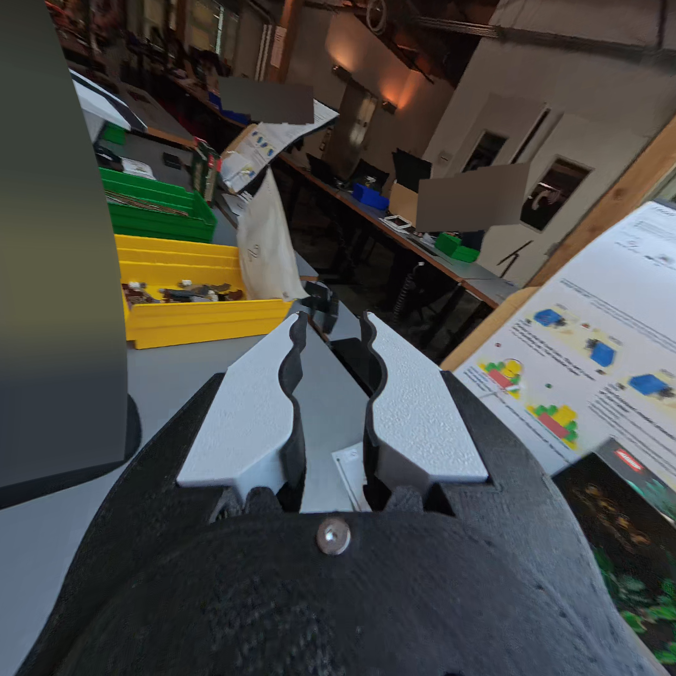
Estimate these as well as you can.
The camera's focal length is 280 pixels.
Measured in 3D, the distance from the spot at 449,159 to the spot at 644,59 is 2122 mm.
The segment joining the spot at 650,428 and the spot at 373,659 has a length of 485 mm.
Seen from the camera, the spot at 373,659 lies at a depth of 38 mm.
In this photo, of the spot at 449,159 and the spot at 650,428, the more distant one is the spot at 449,159.
The picture puts the spot at 190,186 at a depth of 1124 mm.
The distance between the lens and the spot at 644,59 is 2954 mm.
In the real scene, the spot at 190,186 and the spot at 606,292 are separated by 1319 mm, point to point.
